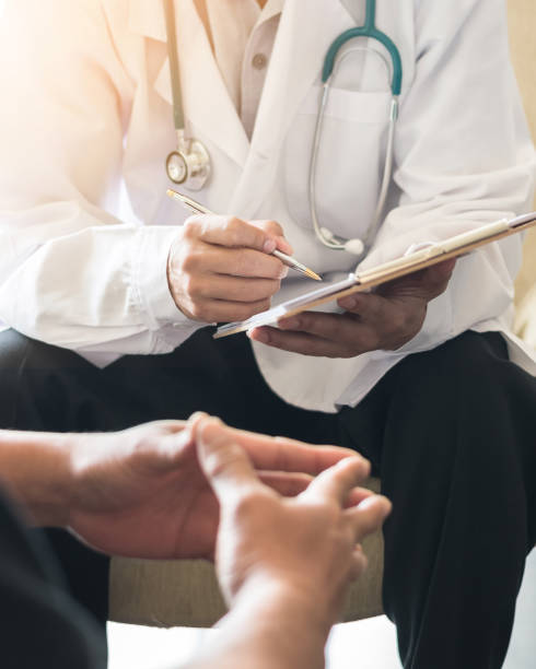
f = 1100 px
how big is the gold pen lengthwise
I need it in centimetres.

Measured end to end, the gold pen is approximately 13.0 centimeters.

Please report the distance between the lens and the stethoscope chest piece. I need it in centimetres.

The distance from the camera to the stethoscope chest piece is 92.6 centimeters.

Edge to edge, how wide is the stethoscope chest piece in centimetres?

In reality, the stethoscope chest piece is 5.0 centimeters wide.

